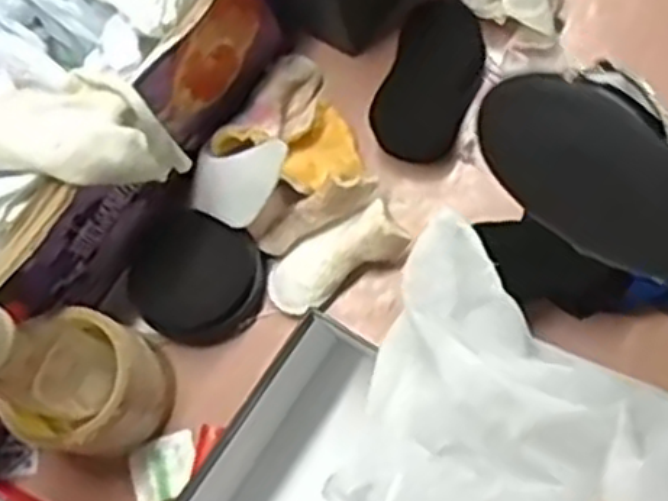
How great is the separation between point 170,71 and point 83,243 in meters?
0.129

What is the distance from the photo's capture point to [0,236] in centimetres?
59.6

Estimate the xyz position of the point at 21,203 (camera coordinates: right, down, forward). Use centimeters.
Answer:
(-18.4, -2.9, 59.7)

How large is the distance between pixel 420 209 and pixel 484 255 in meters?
0.127

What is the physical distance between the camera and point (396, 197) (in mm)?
697

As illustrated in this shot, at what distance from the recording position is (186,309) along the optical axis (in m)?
0.691

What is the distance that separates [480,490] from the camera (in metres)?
0.493

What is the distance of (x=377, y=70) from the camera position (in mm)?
734

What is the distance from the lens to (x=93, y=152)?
0.586m

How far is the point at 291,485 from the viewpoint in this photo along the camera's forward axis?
2.175 ft

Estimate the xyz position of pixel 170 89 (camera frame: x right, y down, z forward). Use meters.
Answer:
(-0.106, -0.109, 0.645)

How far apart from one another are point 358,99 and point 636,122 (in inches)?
15.43

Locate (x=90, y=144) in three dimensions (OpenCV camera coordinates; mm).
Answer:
(-142, -65, 587)

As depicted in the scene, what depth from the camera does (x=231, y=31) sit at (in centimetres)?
68.7

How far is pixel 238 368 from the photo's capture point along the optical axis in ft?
2.237
